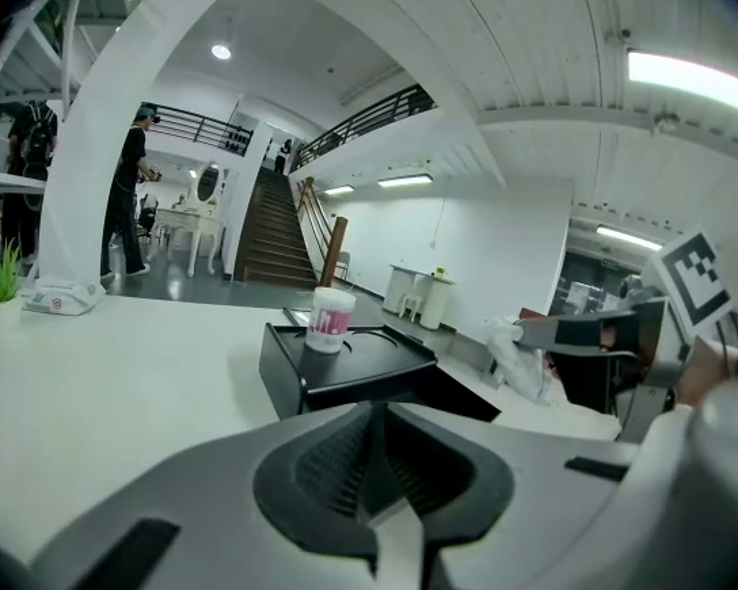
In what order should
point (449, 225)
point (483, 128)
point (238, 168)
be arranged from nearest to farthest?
point (483, 128) < point (449, 225) < point (238, 168)

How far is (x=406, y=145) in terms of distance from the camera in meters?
2.647

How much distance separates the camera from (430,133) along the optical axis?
2181mm

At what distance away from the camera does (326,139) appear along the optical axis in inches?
181.79

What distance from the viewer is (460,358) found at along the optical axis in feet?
9.169

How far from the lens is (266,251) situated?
10.381 ft

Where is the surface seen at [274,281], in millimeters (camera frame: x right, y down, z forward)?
(-1457, -216, 3028)

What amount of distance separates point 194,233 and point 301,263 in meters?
1.811

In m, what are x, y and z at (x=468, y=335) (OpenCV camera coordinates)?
(1.499, 0.609, 2.849)

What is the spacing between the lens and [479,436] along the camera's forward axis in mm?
63

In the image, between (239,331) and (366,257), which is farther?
(366,257)

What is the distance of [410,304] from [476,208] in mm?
1897

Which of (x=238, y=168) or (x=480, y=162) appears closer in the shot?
(x=480, y=162)

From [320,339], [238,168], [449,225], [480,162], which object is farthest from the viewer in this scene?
[238,168]

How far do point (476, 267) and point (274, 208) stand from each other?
410.6 centimetres

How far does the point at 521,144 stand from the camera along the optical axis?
1.813 metres

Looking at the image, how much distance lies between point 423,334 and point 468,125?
253.1 cm

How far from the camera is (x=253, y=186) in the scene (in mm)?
2355

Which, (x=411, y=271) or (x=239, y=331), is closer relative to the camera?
(x=239, y=331)

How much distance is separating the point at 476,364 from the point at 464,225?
7.071ft

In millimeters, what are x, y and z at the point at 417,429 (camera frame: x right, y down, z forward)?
(20, 57, 75)

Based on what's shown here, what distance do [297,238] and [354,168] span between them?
188.7 centimetres

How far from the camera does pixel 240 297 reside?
6.796 feet
